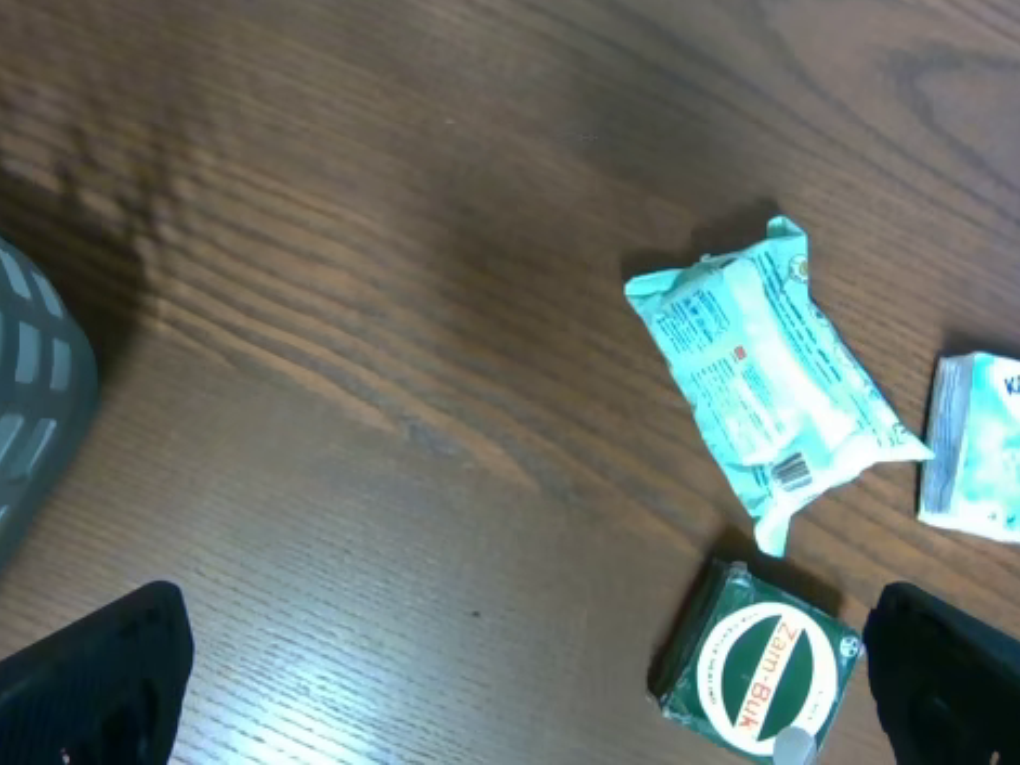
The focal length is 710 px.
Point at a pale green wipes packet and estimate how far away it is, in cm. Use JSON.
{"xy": [800, 425], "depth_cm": 27.2}
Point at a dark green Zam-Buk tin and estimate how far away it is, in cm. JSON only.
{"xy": [750, 677], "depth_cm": 26.7}
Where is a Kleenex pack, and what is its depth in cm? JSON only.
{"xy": [1005, 404], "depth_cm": 28.7}
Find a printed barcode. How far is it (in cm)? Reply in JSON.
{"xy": [789, 473], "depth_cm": 27.3}
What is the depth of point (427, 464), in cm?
29.1
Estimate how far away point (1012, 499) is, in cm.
28.1
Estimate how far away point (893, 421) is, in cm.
26.4
